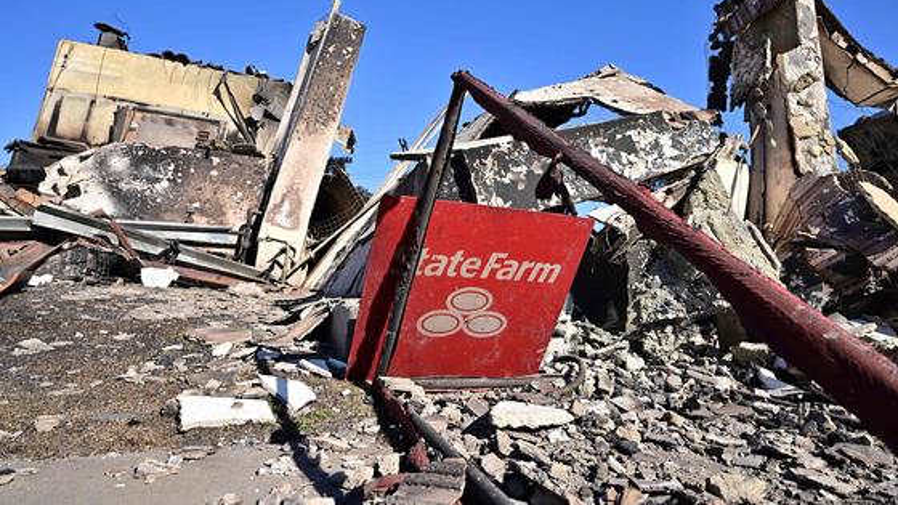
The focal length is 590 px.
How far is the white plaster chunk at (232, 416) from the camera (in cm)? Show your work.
Endpoints: (177, 414), (271, 407)
Real span ≈ 37.8 cm
Span in pixels = √((271 - 177)² + (414 - 407)²) = 94 px
Distance from the camera = focal length × real span / span in pixels = 590 × 37.8 / 94 = 237.3 cm
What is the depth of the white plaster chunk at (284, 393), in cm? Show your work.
Endpoints: (260, 375), (299, 410)
Real span ≈ 24.0 cm
Span in pixels = √((299 - 260)² + (410 - 375)²) = 52 px
Distance from the camera = focal length × real span / span in pixels = 590 × 24.0 / 52 = 272.3 cm
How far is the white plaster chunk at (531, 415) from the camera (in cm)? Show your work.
Endpoints: (488, 414), (573, 417)
Real span ≈ 34.1 cm
Span in pixels = √((573 - 488)² + (417 - 414)²) = 85 px
Distance from the camera = focal length × real span / span in pixels = 590 × 34.1 / 85 = 236.7 cm
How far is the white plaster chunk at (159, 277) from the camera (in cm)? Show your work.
Endpoints: (139, 277), (178, 277)
Real span ≈ 38.0 cm
Span in pixels = 178 - 139 = 39 px
Distance from the camera = focal length × real span / span in pixels = 590 × 38.0 / 39 = 574.9 cm
